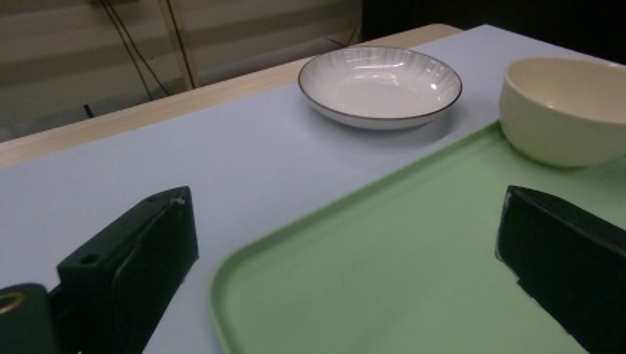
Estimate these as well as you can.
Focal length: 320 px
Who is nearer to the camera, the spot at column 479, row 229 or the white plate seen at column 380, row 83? Of the two, the spot at column 479, row 229 and the white plate seen at column 380, row 83, the one nearest the camera is the spot at column 479, row 229.
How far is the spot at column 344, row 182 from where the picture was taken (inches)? Looking through the camera, the spot at column 344, row 182 is about 11.1 inches away.
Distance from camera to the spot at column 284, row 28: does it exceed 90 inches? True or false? False
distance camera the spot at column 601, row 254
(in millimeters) The spot at column 601, row 254 is at a depth of 63 millimeters.
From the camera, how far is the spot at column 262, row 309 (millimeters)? The spot at column 262, row 309 sits 196 millimeters from the camera.
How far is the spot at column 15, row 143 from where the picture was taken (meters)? From the viewpoint of this photo, the spot at column 15, row 143 is 0.380 meters away.
